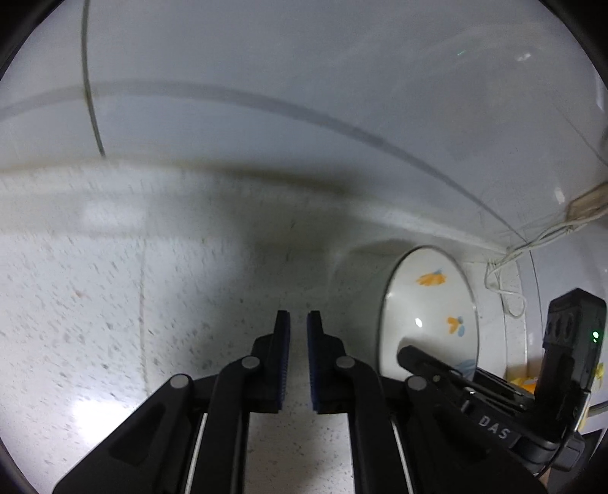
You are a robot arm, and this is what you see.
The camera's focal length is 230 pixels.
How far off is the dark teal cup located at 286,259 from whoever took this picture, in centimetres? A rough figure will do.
Dark teal cup not found
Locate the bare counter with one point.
113,303
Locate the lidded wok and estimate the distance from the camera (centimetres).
No lidded wok in view
